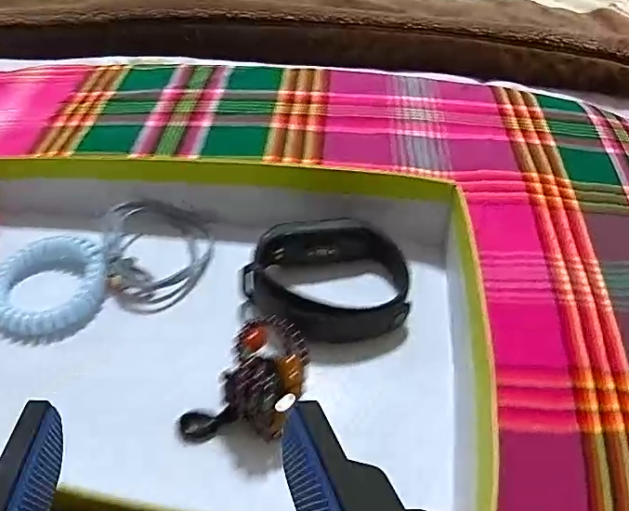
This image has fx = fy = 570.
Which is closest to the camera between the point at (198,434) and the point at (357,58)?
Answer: The point at (198,434)
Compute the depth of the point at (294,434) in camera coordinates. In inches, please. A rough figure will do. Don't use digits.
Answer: Four inches
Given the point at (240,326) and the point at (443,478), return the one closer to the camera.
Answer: The point at (443,478)
